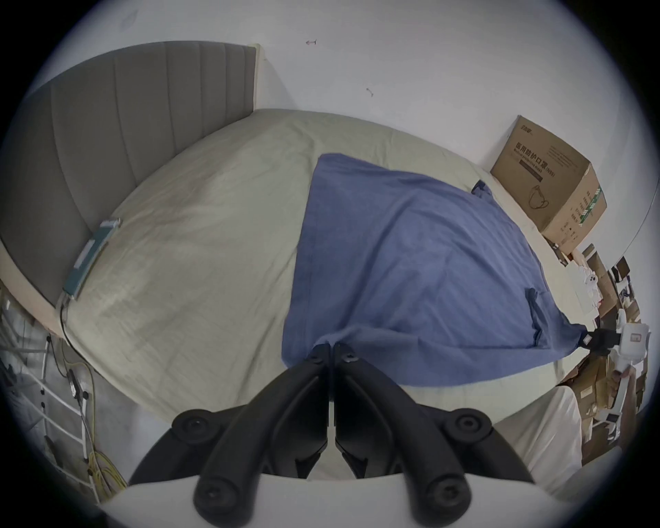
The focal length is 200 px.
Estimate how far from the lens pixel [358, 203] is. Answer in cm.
around 31.0 cm

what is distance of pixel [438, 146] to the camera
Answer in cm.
around 84.0 cm

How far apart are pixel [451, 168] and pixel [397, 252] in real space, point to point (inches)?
around 24.6 in

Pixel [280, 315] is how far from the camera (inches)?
around 7.3 in

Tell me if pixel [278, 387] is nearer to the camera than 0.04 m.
no

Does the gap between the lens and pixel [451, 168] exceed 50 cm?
yes

